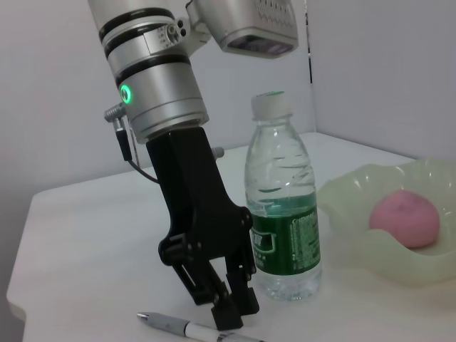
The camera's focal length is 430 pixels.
The maximum extent of the bottle is roughly 18 centimeters.
The real width of the bottle is roughly 6 centimeters.
From the viewpoint of this photo, the peach is 42 centimeters away.
